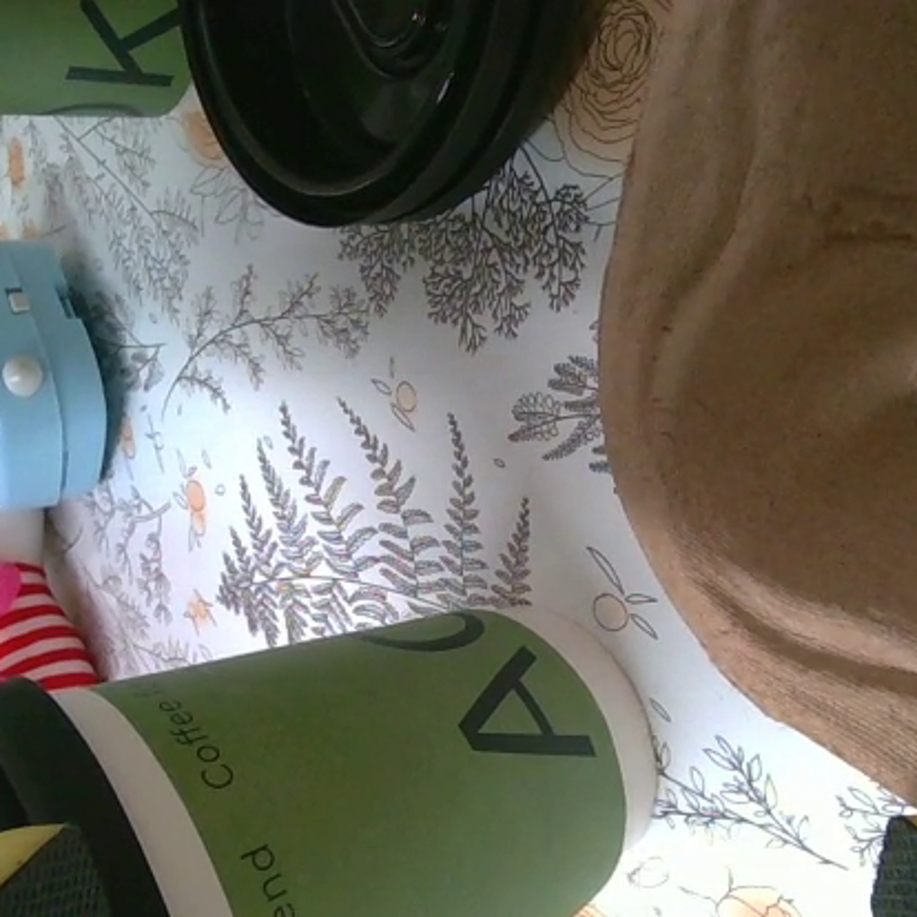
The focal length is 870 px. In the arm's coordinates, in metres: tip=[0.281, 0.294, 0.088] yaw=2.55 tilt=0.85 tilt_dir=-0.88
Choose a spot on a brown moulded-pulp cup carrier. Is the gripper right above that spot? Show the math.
Brown moulded-pulp cup carrier: at (827, 399)
Spot straight below the gripper: (824, 668)
Error right in the picture ≈ 0.008 m
Error up in the picture ≈ 0.046 m
Picture right, in the arm's axes = (cos(yaw), sin(yaw)) = (cos(2.55), sin(2.55)) = (-0.830, 0.558)
Picture up, in the arm's axes = (-sin(yaw), cos(yaw)) = (-0.558, -0.830)
Move = error right × picture right + error up × picture up = 0.008 × (-0.830, 0.558) + 0.046 × (-0.558, -0.830) = (-0.032, -0.034) m
Goal = tip + move = (0.281, 0.294) + (-0.032, -0.034) = (0.249, 0.260) m
Length of the move = √((-0.032)² + (-0.034)²) = 0.047 m
Lined up (within 0.02 m)? 0.047 ≥ 0.02, so no
